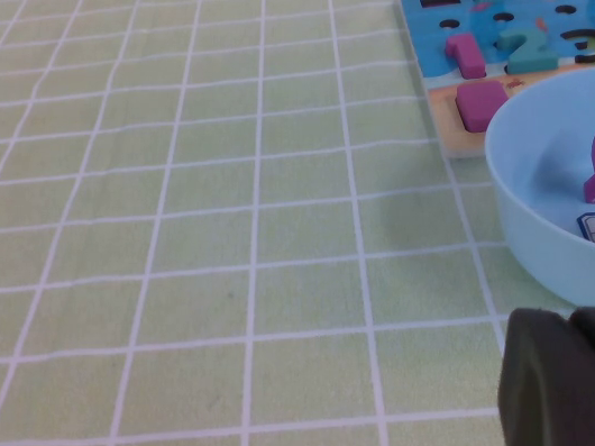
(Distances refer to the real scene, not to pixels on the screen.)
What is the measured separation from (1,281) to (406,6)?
0.335 metres

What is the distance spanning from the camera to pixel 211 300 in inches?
12.71

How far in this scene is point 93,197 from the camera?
395 millimetres

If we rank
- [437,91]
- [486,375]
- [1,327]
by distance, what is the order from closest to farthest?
[486,375] → [1,327] → [437,91]

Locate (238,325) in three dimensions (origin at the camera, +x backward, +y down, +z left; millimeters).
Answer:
(-309, 46, 27)

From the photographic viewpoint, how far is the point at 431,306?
300 mm

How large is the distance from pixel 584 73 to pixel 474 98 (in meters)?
0.069

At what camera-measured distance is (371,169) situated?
14.93 inches

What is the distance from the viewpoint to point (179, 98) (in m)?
0.463

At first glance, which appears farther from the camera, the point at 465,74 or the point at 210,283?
the point at 465,74

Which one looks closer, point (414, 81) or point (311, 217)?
point (311, 217)

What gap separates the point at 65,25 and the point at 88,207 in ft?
0.830

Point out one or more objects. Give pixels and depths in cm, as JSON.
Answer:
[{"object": "light blue bowl", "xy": [527, 229], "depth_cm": 27.5}]

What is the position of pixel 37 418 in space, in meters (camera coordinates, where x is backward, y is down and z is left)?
(-0.288, 0.081, 0.108)

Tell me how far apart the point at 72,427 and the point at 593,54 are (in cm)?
36.1

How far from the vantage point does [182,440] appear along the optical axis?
0.884 feet

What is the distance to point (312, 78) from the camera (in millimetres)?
460

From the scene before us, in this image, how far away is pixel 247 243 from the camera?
349 millimetres
